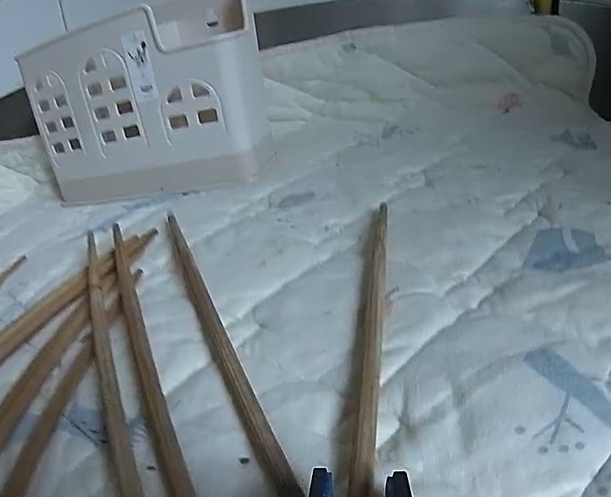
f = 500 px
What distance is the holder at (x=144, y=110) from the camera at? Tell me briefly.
33.4 centimeters or so.
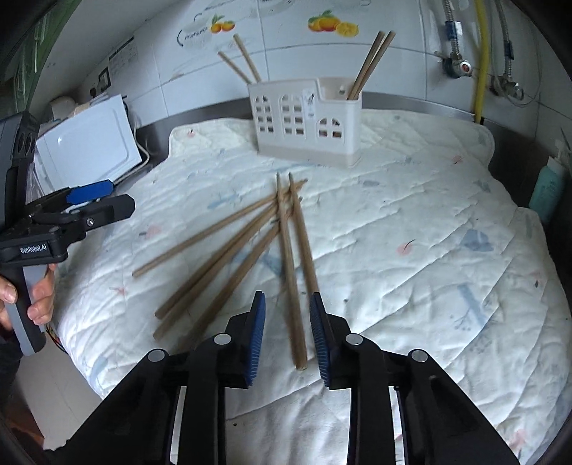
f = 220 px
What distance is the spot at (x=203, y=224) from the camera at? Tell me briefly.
24.7 centimeters or so.
